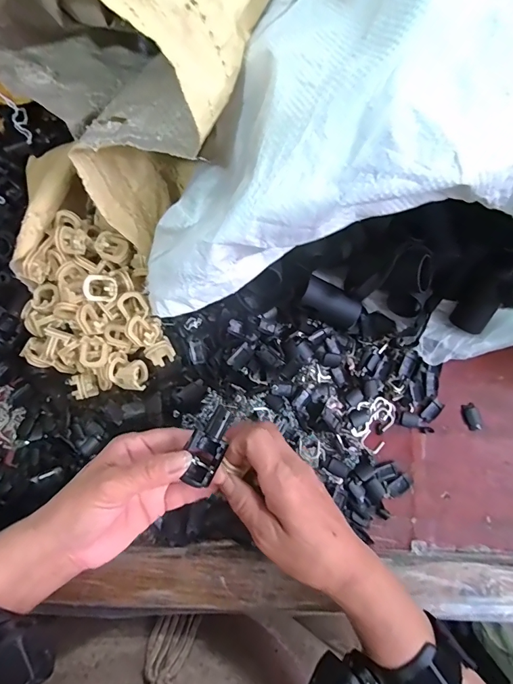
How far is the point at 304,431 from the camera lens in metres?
0.355

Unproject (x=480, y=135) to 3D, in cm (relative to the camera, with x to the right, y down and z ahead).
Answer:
(11.1, -10.2, 19.2)

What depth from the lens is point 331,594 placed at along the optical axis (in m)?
0.245

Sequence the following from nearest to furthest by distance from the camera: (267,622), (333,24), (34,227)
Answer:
(333,24) < (34,227) < (267,622)

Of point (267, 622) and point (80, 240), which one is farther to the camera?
point (267, 622)

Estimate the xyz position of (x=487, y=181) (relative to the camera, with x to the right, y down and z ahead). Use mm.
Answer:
(121, -84, 204)

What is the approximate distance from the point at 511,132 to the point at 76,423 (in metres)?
0.363

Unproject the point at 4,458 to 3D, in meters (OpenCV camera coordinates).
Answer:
(-0.222, 0.102, 0.343)

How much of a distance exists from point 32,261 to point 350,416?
0.997 feet

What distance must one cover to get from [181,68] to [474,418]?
1.202ft

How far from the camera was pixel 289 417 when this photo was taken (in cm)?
35.7

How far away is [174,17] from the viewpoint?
0.684 ft

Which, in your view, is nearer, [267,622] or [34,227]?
[34,227]

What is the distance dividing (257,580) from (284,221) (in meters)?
0.279

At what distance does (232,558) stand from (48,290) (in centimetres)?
27.7

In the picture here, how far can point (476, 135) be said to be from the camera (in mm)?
192

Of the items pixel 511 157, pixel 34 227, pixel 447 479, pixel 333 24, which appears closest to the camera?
pixel 511 157

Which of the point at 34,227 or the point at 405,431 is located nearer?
the point at 34,227

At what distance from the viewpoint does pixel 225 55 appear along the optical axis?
233 millimetres

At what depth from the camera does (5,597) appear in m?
0.241

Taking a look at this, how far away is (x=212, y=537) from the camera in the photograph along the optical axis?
33.1cm

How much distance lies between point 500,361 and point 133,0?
0.406 meters

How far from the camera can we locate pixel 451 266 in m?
0.355
